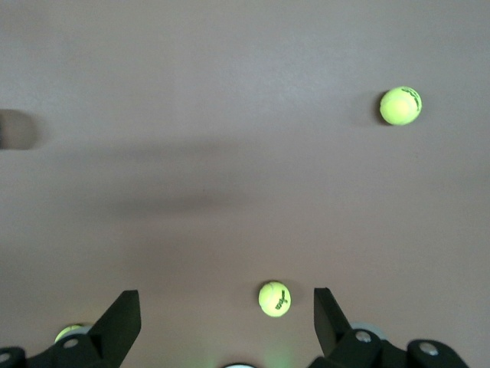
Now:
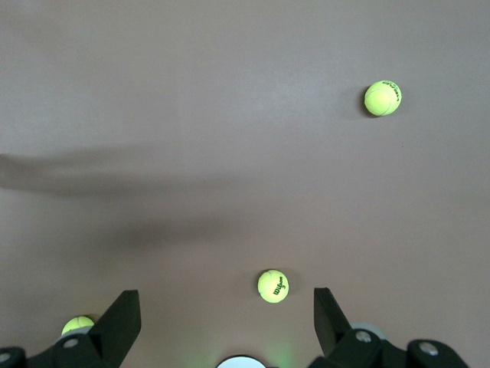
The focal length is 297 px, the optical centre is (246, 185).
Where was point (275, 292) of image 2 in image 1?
[277, 307]
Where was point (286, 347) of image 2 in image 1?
[286, 356]
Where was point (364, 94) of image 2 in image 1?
[380, 101]
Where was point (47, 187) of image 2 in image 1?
[34, 193]
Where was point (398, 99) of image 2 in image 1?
[418, 108]
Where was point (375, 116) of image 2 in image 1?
[391, 124]
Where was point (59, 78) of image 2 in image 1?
[42, 74]
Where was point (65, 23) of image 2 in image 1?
[46, 11]
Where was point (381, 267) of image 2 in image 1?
[387, 280]
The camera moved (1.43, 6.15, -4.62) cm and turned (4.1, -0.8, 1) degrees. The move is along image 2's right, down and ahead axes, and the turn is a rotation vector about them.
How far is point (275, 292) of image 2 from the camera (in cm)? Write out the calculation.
Same point in image 1: (277, 307)
Lens distortion: small
Corrected for the turn = (277, 307) rotated by (-4.1, 0.8, -1) degrees = (285, 332)
Disparity in y = 332 − 292 = 40 px
Pixels from centre = 332 − 185 = 147 px
Depth = (focal length × move down − pixels from centre × move ahead) ÷ disparity = (297 × 6.15 − 147 × (-4.62)) ÷ 40 = (1826.55 − (-679.14)) ÷ 40 = 2505.69 ÷ 40 = 62.6 cm
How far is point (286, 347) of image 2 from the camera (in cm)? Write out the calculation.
Same point in image 1: (286, 356)
Lens distortion: small
Corrected for the turn = (286, 356) rotated by (-4.1, 0.8, -1) degrees = (295, 385)
Disparity in y = 385 − 347 = 38 px
Pixels from centre = 385 − 185 = 200 px
Depth = (focal length × move down − pixels from centre × move ahead) ÷ disparity = (297 × 6.15 − 200 × (-4.62)) ÷ 38 = (1826.55 − (-924)) ÷ 38 = 2750.55 ÷ 38 = 72.4 cm
